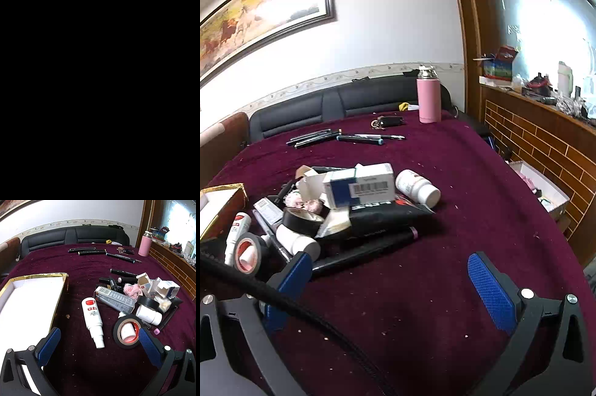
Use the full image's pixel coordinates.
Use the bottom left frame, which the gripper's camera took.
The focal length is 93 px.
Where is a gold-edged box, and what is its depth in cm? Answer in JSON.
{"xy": [23, 308], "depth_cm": 17.2}
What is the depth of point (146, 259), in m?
0.462
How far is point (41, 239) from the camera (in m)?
0.930
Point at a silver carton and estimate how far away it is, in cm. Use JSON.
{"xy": [115, 299], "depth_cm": 19.2}
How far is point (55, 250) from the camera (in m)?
0.438
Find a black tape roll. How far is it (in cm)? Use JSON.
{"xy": [126, 332], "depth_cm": 14.8}
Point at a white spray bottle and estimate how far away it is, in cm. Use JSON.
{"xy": [93, 319], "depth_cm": 15.7}
